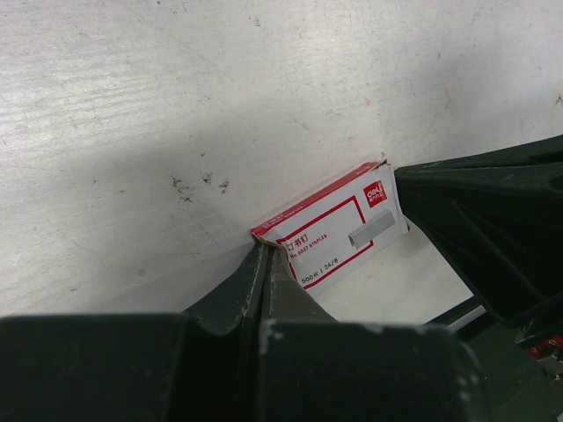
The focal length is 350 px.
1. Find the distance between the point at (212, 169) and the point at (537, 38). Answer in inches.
approx. 8.3 inches
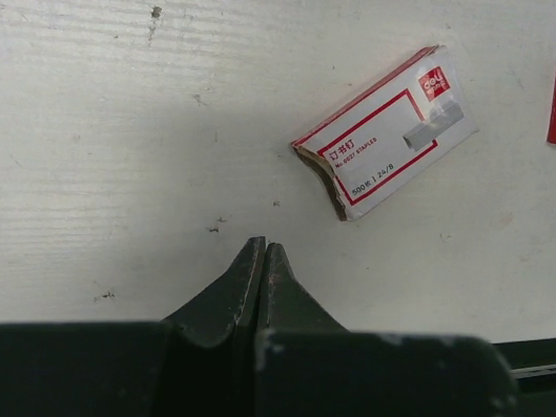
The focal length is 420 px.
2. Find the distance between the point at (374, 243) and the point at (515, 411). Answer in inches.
approx. 6.1 inches
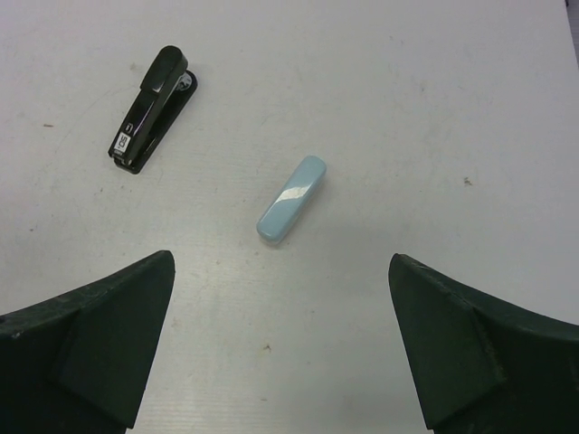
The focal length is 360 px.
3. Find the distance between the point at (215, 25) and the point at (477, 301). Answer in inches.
approx. 20.2 inches
